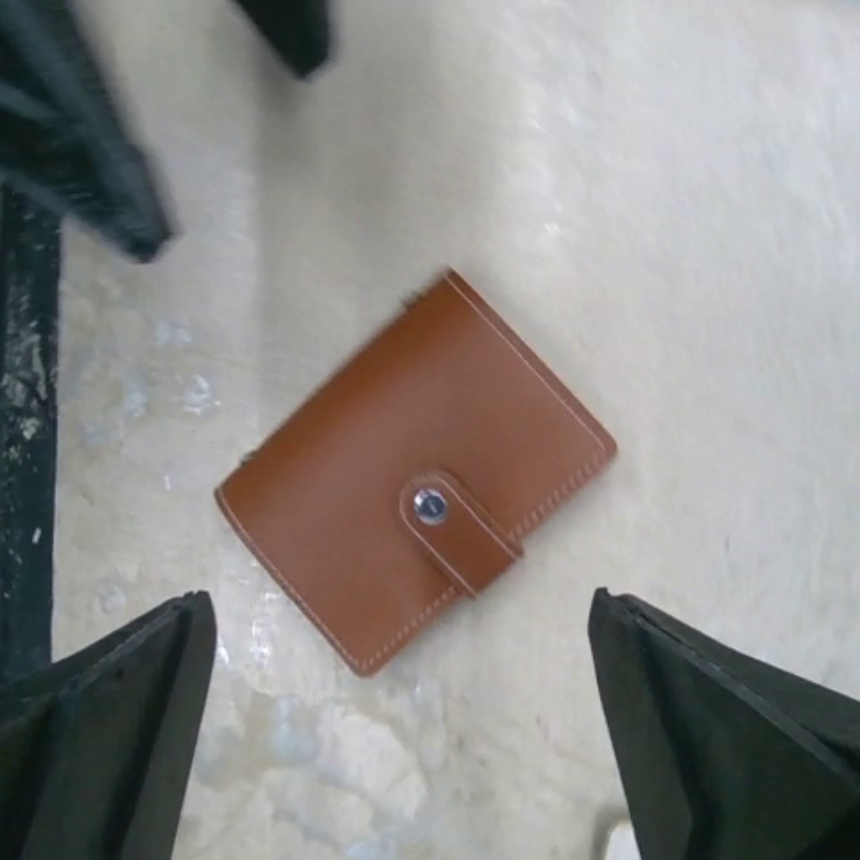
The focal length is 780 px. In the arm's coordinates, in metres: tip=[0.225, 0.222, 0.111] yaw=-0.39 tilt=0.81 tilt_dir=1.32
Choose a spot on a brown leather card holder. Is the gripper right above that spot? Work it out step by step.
Brown leather card holder: at (386, 500)
Where the gripper would land: (446, 527)
Error right in the image: about -0.018 m
Error up in the image: about 0.008 m
Image right, in the arm's axes = (cos(yaw), sin(yaw)) = (cos(-0.39), sin(-0.39)) = (0.925, -0.380)
Image up, in the arm's axes = (-sin(yaw), cos(yaw)) = (0.380, 0.925)
Move = error right * image right + error up * image up = -0.018 * (0.925, -0.380) + 0.008 * (0.380, 0.925) = (-0.014, 0.014) m
Goal = tip + move = (0.225, 0.222) + (-0.014, 0.014) = (0.211, 0.236) m
Length of the move = sqrt((-0.014)^2 + 0.014^2) = 0.01980 m
Lined up (within 0.02 m)? 0.01980 < 0.02, so yes
